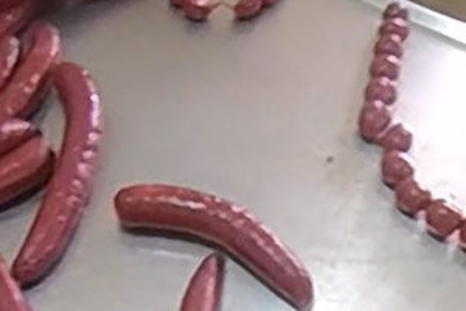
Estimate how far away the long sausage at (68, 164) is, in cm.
92.5
